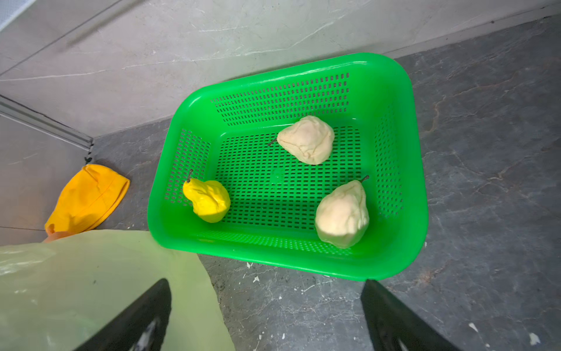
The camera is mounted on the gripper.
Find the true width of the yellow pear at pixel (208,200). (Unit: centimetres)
about 8.4 cm
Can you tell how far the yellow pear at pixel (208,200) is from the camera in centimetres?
about 33.0 cm
